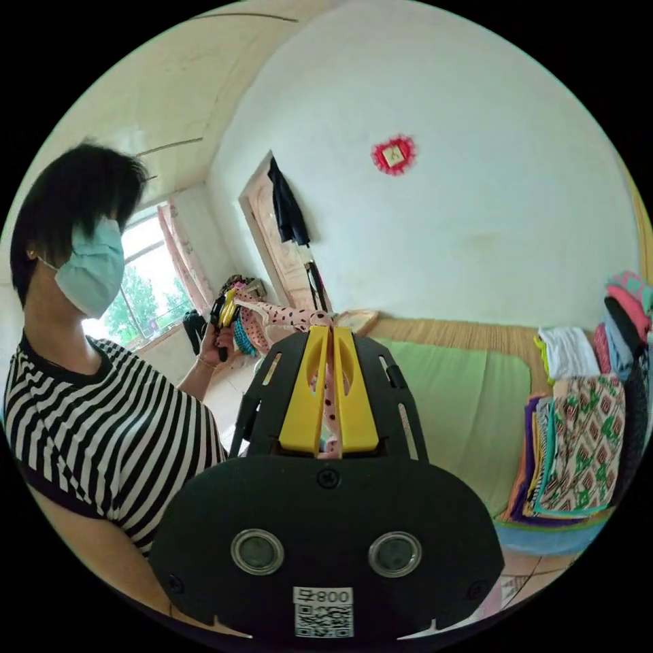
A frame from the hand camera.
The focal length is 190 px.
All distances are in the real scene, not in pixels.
Give an estimate of the distance between the point at (195, 286) and the point at (202, 315). Answer in a sentence.
Answer: My estimate is 528 mm.
The point at (202, 315) — depth? Tell me briefly.
Answer: Looks like 2633 mm.
I need to know: is the point at (395, 235) nearer the camera than the point at (195, 286) is?
Answer: yes
The point at (473, 362) nearer to the lens than the point at (474, 267)?
Answer: yes
The point at (226, 252) or the point at (292, 437), farther from camera? Answer in a sentence.
Answer: The point at (226, 252) is deeper.
